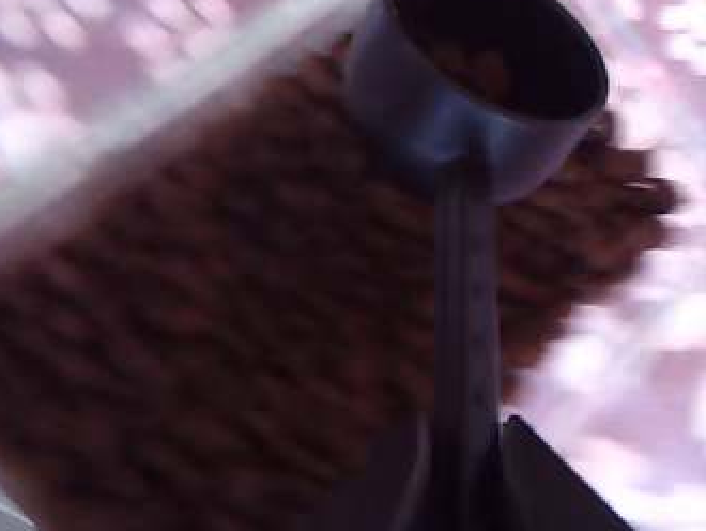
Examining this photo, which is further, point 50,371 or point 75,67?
point 75,67

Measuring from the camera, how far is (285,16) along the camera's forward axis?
28.1 cm

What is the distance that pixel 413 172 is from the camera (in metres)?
0.169

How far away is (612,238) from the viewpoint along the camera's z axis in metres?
0.253

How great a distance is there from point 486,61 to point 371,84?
3.1cm

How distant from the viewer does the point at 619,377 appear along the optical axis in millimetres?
301

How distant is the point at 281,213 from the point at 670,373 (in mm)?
151

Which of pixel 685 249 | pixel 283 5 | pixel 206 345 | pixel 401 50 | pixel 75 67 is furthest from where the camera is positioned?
pixel 685 249

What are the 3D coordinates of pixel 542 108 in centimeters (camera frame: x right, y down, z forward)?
(3.6, -3.0, 18.0)

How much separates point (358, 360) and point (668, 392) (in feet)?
0.427

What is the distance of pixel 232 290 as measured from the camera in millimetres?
220

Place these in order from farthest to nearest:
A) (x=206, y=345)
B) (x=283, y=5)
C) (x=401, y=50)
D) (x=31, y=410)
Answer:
(x=283, y=5) → (x=206, y=345) → (x=31, y=410) → (x=401, y=50)

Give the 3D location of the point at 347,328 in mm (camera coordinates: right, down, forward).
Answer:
(-1, 15, 229)

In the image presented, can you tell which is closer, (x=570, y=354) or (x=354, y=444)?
(x=354, y=444)

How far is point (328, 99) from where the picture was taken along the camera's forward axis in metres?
0.235

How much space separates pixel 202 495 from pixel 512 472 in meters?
0.102

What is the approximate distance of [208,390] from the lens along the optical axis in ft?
0.681

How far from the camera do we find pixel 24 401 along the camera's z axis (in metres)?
0.187

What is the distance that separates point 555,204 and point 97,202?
0.115 m

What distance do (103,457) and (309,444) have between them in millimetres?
44

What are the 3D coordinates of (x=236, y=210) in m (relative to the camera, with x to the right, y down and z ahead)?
(-0.027, -0.013, 0.226)

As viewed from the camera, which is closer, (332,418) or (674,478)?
(332,418)

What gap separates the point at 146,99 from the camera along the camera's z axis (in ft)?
0.855
